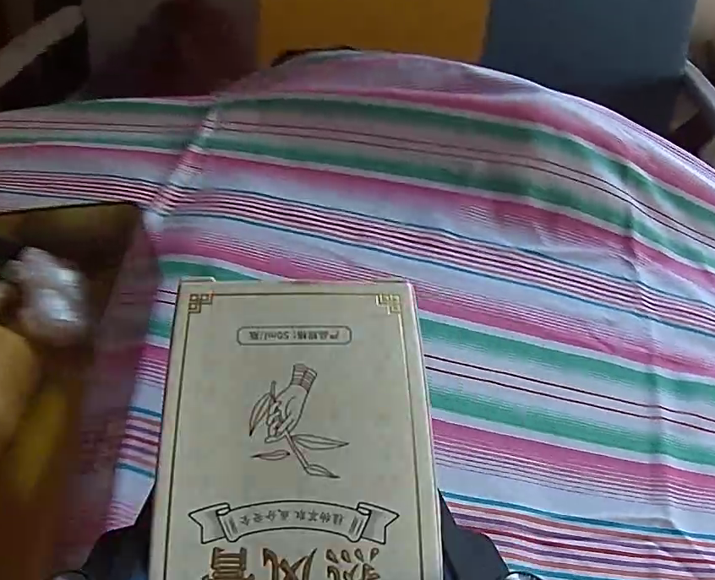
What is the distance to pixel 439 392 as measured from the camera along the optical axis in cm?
26.6

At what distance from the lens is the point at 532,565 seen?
8.16 inches

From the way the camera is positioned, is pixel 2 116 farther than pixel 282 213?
Yes

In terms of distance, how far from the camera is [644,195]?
37.5 centimetres

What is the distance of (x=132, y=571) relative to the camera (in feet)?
0.237

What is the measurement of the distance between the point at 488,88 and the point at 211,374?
1.250ft

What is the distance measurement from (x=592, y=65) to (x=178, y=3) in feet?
2.352

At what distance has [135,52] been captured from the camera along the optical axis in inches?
33.92

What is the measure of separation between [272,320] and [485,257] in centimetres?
25.6

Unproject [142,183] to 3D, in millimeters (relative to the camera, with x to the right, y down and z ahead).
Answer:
(-160, -84, 367)

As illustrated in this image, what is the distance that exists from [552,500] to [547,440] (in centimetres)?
3.4

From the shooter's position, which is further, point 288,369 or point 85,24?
point 85,24

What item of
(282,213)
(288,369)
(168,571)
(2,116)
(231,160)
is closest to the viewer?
(168,571)

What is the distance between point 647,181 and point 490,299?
0.655 ft

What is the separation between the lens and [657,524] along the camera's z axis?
0.222m

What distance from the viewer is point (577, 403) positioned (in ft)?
0.887

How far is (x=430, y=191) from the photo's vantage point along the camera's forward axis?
0.369 m

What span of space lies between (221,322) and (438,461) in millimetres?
170

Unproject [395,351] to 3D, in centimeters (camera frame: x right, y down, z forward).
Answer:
(0.8, 1.2, 10.3)

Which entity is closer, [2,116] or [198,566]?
[198,566]

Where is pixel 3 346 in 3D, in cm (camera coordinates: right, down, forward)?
(-17.2, 2.4, 21.1)

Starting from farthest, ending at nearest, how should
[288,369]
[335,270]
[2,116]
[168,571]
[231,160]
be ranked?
[2,116]
[231,160]
[335,270]
[288,369]
[168,571]

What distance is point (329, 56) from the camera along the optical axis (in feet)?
1.553
